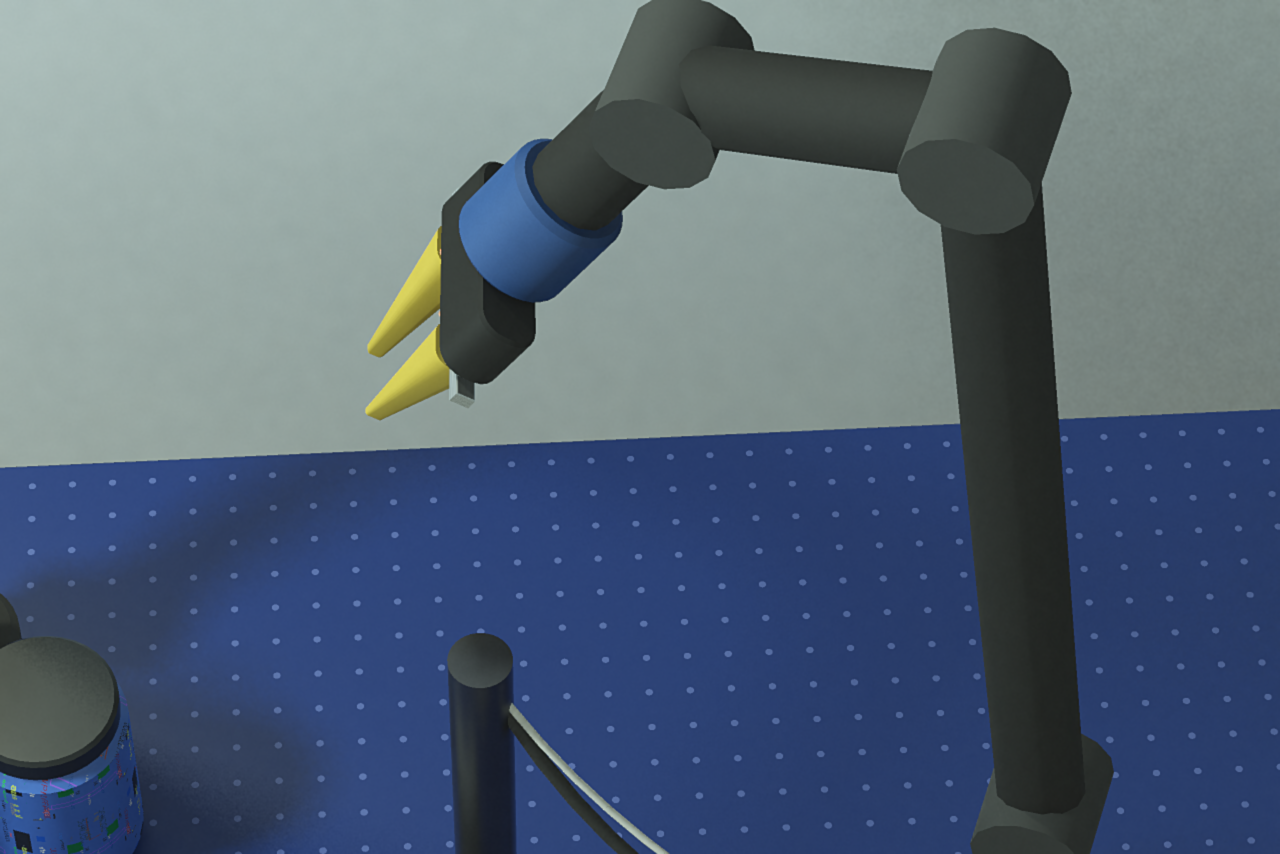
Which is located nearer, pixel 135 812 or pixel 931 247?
pixel 135 812

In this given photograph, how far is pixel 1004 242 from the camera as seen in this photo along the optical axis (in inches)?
67.06

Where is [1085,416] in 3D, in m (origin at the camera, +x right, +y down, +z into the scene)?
(0.287, -0.007, 2.905)

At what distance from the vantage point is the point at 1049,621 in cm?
189.6

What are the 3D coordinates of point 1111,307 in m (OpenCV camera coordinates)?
(0.295, -0.075, 2.813)

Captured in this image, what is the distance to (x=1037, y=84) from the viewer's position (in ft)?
5.478

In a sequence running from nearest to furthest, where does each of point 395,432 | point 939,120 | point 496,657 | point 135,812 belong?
point 939,120, point 496,657, point 135,812, point 395,432

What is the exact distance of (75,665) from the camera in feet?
7.022

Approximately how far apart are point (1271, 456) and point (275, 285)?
2.215 feet

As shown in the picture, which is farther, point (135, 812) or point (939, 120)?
point (135, 812)

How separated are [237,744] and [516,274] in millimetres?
492

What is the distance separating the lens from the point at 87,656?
214.3cm

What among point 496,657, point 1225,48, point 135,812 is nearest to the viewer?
point 496,657

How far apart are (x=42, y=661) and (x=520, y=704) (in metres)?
0.260

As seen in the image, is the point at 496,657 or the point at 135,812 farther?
the point at 135,812

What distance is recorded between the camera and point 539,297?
185.5 cm

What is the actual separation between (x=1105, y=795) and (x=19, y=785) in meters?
0.510

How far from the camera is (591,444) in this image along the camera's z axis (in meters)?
2.366

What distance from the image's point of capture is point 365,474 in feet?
7.720

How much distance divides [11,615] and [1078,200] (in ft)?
2.559

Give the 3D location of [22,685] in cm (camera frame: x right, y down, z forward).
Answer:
(-29.3, 12.2, 213.3)

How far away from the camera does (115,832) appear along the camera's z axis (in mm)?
2178

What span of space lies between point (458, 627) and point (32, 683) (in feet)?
0.837
